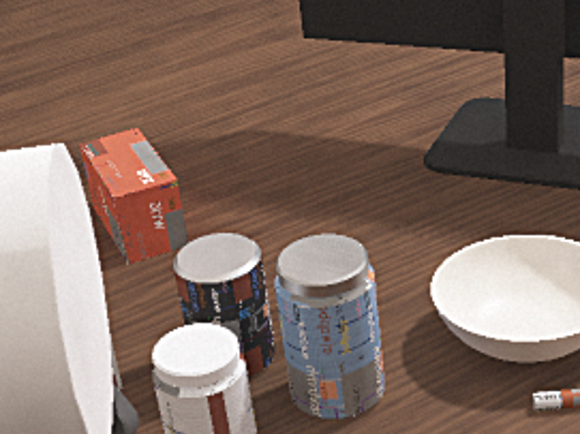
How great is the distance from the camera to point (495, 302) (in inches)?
44.29

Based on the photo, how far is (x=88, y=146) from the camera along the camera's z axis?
132.9cm

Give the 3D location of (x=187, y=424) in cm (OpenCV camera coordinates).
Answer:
(-7.8, 15.8, 95.9)

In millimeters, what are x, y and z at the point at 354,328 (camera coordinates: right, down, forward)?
(50, 86, 977)

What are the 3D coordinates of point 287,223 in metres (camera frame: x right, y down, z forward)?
(-0.002, 0.007, 1.300)

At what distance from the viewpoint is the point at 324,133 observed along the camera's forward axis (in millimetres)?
1465

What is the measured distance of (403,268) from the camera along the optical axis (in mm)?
1204

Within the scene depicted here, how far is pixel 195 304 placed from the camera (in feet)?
3.421

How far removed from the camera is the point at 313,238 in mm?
1010

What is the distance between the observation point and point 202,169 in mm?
1423

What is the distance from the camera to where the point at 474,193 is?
130.9cm

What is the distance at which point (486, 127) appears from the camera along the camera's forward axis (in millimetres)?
1411
